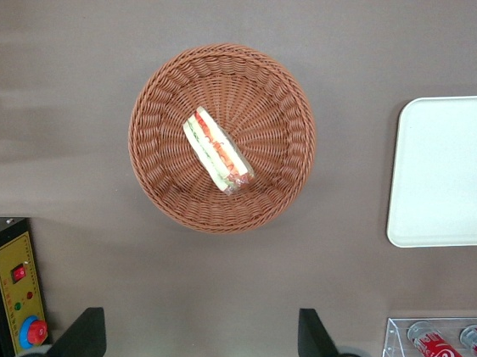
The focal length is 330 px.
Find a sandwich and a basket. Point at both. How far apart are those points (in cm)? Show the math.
Sandwich: pixel (217, 150), depth ≈ 47.7 cm
Basket: pixel (168, 102), depth ≈ 53.4 cm
Difference across the image ≈ 12.1 cm
Depth difference = 53.4 - 47.7 = 5.7 cm
Straight-line distance = √(difference across the image² + depth difference²) = √(12.1² + 5.7²) = 13.4 cm
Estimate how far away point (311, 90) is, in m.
0.541
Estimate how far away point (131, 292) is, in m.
0.654
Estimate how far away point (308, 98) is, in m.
0.545
